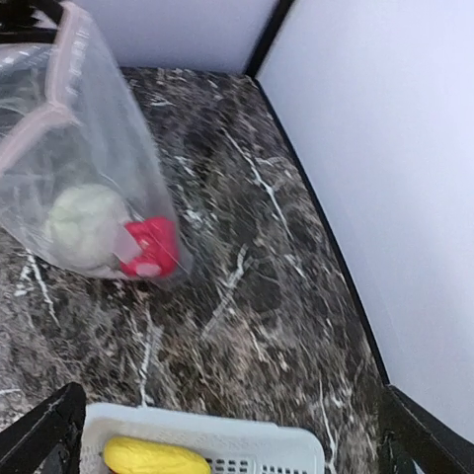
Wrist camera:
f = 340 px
How far is it, along the gripper's heading, from the fingertips to the red pepper @ column 151, row 248? Roughly is fine. Reply in plain English. The red pepper @ column 151, row 248 lies ahead of the gripper tips, along the gripper axis, by 253 millimeters.
Is the pointing axis of your fingers within 48 millimeters of the red pepper @ column 151, row 248? no
